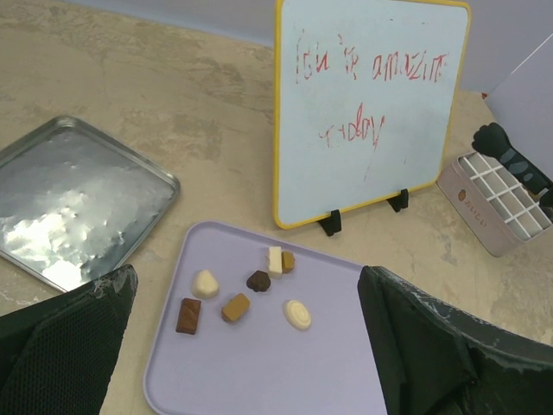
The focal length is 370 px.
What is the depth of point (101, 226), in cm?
41.9
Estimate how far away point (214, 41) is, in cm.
67.6
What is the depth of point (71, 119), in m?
0.472
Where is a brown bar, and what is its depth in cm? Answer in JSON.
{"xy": [189, 311], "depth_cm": 39.1}
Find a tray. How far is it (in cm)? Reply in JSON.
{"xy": [64, 201], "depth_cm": 41.9}
